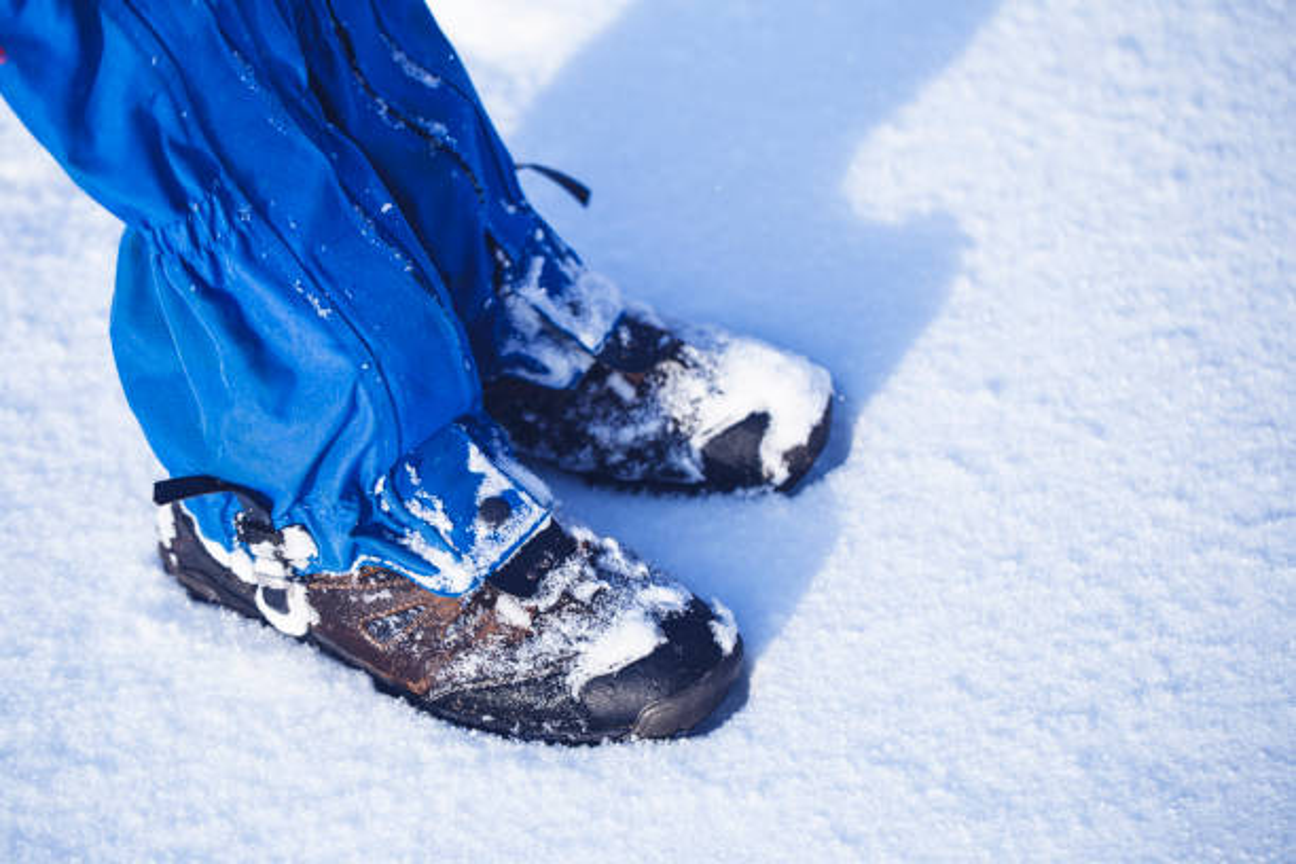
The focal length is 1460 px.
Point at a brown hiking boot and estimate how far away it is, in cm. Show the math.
Pixel: (498, 636)
Endpoints: (168, 568), (735, 674)
Size in pixels = sqrt((735 - 168)^2 + (674 - 568)^2) = 577 px
Real size ≈ 28.5 cm
Distance from the camera = focal length * real size / size in pixels = 1460 * 28.5 / 577 = 72.1 cm
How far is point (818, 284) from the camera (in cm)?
94.8
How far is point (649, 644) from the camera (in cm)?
71.5
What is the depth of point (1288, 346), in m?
0.883
